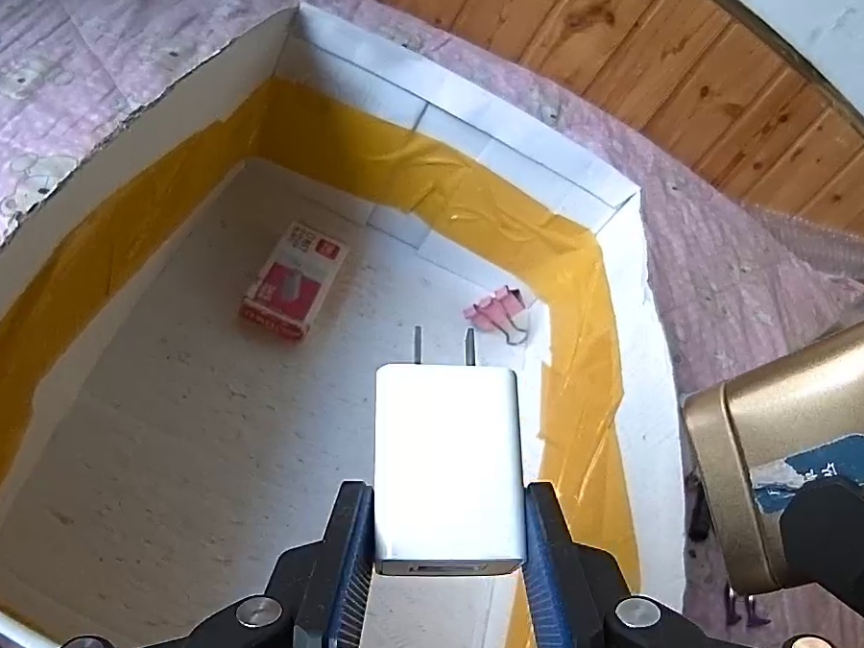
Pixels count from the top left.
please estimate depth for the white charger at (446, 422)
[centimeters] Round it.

Approx. 12 centimeters.

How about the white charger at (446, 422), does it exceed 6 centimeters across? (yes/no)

No.

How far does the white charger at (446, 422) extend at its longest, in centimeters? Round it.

Approx. 4 centimeters.

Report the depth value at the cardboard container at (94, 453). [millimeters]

Approx. 222 millimeters.

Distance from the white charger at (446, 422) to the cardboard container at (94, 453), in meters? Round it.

Approx. 0.18 meters.

